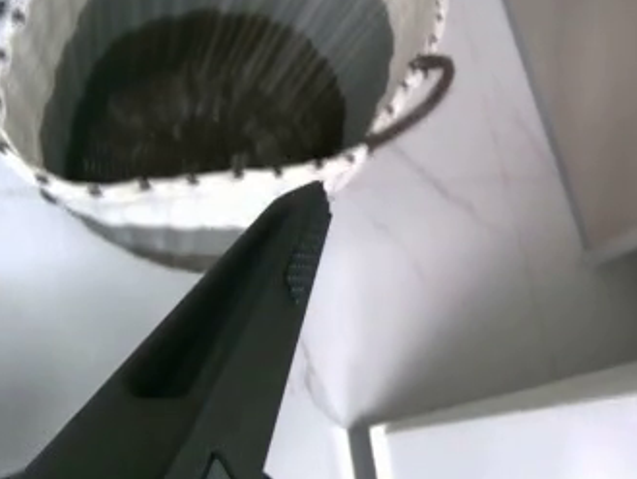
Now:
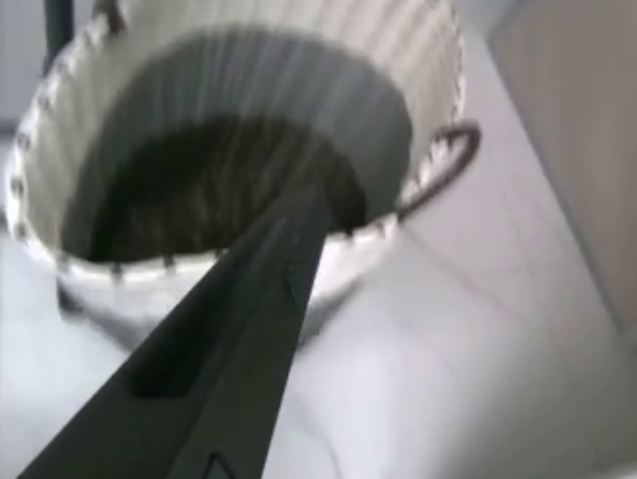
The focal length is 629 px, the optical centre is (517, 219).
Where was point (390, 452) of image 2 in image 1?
[357, 346]
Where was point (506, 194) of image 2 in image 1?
[489, 105]
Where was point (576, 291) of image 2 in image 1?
[549, 206]
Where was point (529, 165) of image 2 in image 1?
[516, 76]
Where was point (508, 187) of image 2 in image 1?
[492, 97]
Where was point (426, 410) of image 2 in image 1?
[395, 310]
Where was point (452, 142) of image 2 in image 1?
[427, 74]
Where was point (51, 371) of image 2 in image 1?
[36, 253]
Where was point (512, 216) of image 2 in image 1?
[493, 127]
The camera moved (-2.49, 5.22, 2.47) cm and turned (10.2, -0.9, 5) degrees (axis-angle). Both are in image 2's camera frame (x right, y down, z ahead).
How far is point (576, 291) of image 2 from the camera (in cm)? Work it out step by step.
Same point in image 1: (549, 206)
Lens distortion: small
With the camera's turn undone = (549, 206) rotated by (-10.2, 0.9, -5) degrees = (563, 315)
Parallax in y = 315 - 291 = 24 px
Pixels from centre = 315 - 219 = 96 px
Depth = (focal length * move down - pixels from centre * move ahead) / parallax = (629 * 5.22 - 96 * 2.47) / 24 = (3283.38 - 237.12) / 24 = 3046.26 / 24 = 126.9 cm
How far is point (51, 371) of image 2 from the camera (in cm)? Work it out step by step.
Same point in image 1: (36, 253)
Lens distortion: too large to triangulate
Estimated depth ≈ 76.1 cm
